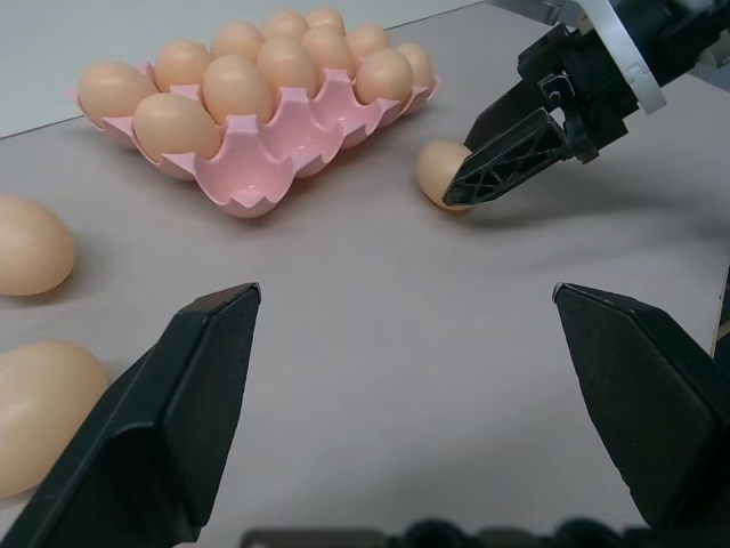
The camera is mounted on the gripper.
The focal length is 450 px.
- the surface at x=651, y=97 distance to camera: 19.9cm
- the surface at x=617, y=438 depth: 7.9cm
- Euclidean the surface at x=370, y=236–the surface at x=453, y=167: 6.5cm
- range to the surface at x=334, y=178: 28.5cm
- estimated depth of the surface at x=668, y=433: 6.6cm
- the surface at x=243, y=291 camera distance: 9.1cm
